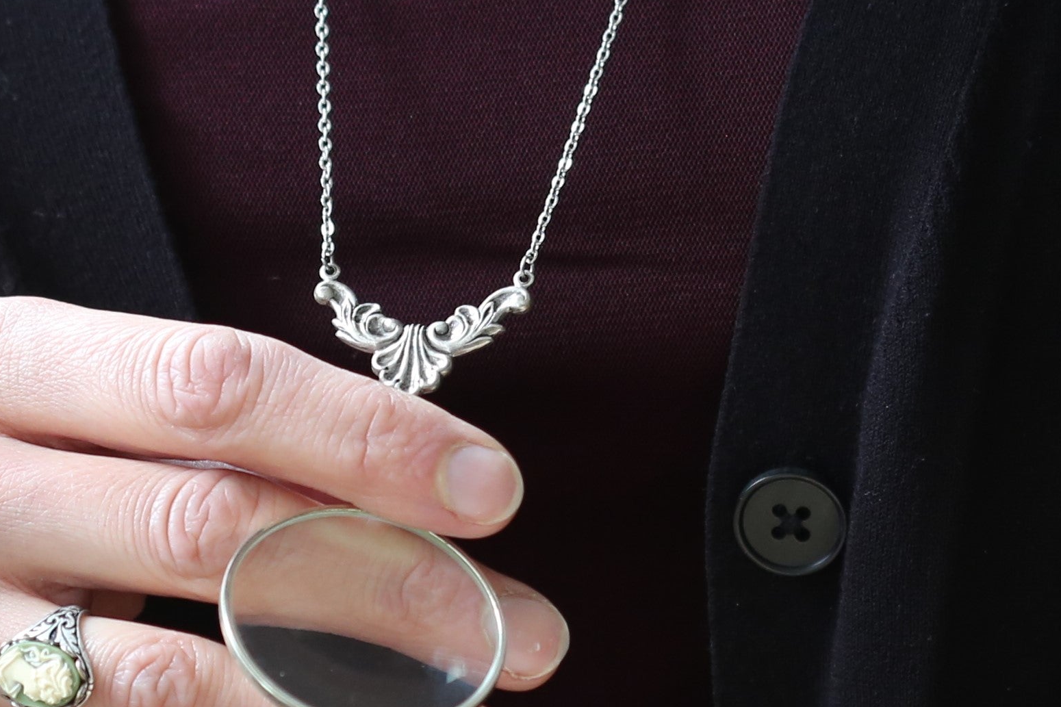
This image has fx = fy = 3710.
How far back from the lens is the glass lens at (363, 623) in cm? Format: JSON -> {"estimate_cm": 59.5}
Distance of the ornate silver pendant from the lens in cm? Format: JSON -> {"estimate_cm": 66.2}
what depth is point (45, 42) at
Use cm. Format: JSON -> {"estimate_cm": 68.5}
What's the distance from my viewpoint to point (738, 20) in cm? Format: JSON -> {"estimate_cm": 67.6}
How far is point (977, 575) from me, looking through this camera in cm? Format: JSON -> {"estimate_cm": 66.1}
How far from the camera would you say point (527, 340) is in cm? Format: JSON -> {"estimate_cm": 68.3}
